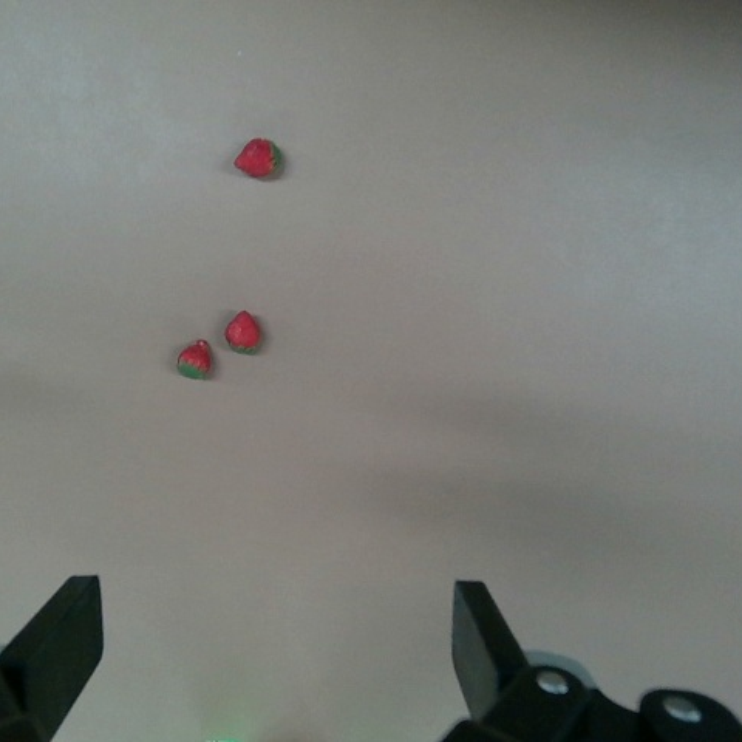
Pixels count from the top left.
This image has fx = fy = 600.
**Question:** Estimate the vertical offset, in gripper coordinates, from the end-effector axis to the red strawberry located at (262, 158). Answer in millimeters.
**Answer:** Up: 201mm

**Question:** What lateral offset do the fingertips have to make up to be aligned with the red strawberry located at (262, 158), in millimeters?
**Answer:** Left: 37mm

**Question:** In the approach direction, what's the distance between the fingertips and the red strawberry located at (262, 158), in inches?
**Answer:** 14.5in

